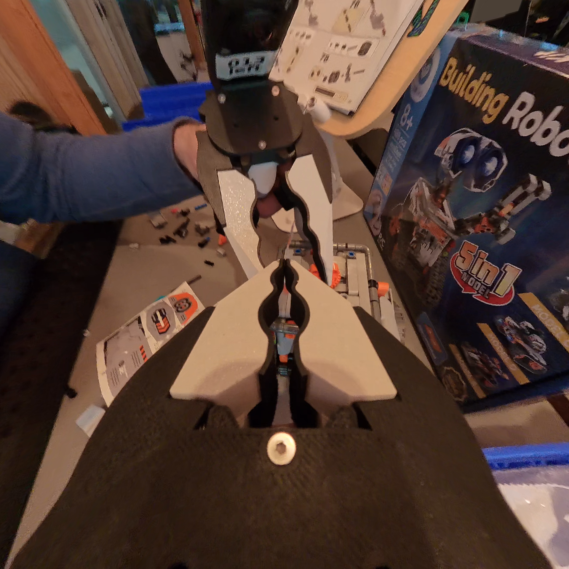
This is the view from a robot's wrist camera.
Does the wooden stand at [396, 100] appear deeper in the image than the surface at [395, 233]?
No
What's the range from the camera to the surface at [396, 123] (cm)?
30
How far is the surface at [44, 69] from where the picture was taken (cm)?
59
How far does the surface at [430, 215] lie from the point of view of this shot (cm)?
25
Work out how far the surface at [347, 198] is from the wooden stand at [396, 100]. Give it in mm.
211
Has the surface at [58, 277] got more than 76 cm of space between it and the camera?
No
